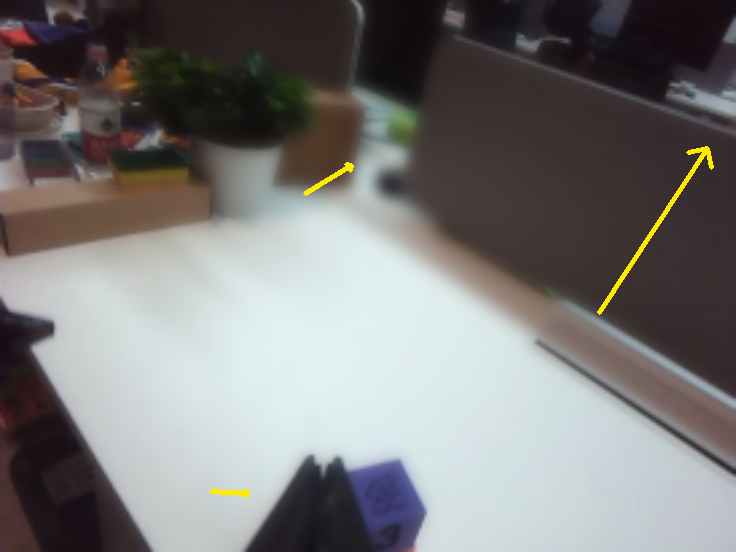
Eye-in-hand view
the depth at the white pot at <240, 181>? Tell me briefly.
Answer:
Maybe 34.3 inches.
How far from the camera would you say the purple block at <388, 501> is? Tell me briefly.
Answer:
Close to 15.4 inches.
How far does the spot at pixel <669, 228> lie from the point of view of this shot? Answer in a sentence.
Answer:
The camera is 27.8 inches from the spot at pixel <669, 228>.
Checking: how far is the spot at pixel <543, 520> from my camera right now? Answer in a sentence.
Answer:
Its depth is about 20.5 inches.
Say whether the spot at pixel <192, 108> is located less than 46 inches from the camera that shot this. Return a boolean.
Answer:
true
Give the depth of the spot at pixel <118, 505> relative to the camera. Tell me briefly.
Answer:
Maybe 18.1 inches.
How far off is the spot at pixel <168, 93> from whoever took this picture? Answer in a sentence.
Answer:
The camera is 31.1 inches from the spot at pixel <168, 93>.
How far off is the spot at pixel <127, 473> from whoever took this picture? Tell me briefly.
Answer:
Looks like 19.0 inches.
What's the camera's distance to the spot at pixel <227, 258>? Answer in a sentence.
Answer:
The spot at pixel <227, 258> sits about 31.7 inches away.
